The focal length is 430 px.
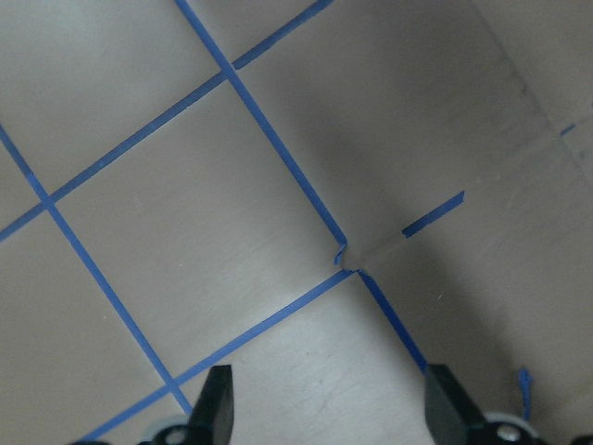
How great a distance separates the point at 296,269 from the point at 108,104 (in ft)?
0.869

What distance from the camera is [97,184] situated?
18.10 inches

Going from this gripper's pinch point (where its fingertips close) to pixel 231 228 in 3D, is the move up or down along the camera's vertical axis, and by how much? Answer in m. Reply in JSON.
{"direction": "up", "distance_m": 0.052}

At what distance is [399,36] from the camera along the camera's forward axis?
0.431m

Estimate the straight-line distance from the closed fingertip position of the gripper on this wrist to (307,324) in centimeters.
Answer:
30.1

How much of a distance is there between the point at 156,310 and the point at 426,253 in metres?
0.295

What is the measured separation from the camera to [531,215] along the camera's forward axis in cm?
43.6

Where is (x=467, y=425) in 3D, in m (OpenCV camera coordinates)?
(0.044, 0.054, 0.113)

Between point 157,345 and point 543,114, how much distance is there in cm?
46.9

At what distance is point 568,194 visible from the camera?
43.2 centimetres

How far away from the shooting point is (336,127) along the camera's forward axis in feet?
1.448

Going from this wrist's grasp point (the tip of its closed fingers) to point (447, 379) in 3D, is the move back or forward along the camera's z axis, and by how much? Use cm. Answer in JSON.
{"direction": "back", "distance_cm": 2.3}

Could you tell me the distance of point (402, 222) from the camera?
0.444 metres

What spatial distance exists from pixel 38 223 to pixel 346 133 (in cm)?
34.7

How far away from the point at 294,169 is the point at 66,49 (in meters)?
0.273

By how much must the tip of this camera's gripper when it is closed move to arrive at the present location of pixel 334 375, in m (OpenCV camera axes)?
(0.025, 0.106, 0.298)

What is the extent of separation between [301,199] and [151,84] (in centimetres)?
19.8

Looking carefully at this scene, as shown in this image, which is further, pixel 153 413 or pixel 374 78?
pixel 153 413

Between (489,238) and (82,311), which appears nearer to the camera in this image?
(489,238)

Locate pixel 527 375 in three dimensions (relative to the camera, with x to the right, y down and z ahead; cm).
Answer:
(23.6, 16.0, 44.4)

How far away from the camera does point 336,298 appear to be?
453mm

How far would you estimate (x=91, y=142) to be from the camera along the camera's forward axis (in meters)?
0.457

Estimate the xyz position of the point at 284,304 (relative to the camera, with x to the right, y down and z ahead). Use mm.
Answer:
(-17, 88, 457)

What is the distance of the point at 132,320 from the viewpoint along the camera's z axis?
46.8cm

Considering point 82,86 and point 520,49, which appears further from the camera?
point 82,86
